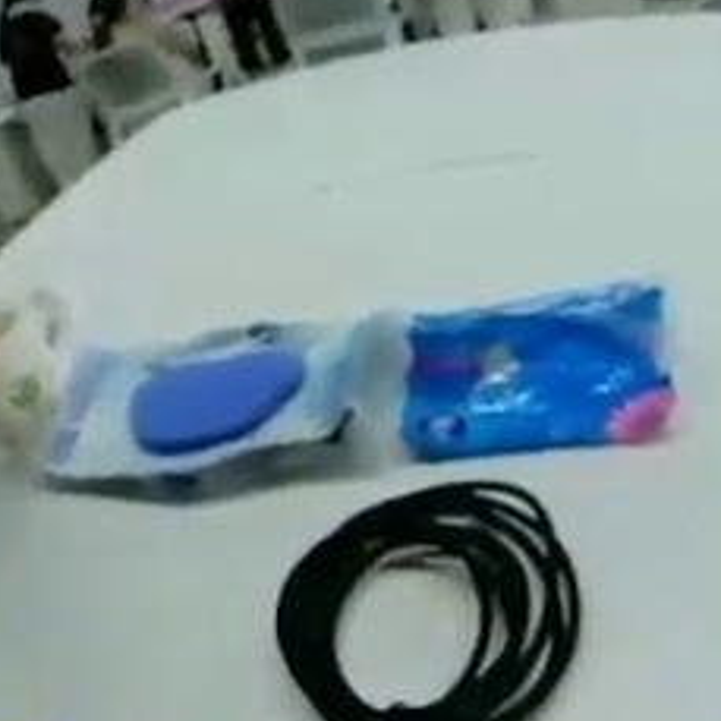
1. camera to the blue disc distance pls
a) 0.74 m
b) 0.25 m
c) 0.51 m
d) 0.36 m
d
2. How much distance separates the camera from the blue pouch @ (549, 373)?
a) 0.19 m
b) 0.30 m
c) 0.49 m
b
3. How long is the blue pouch @ (549, 373), measured along its longest visible side?
a) 0.07 m
b) 0.12 m
b
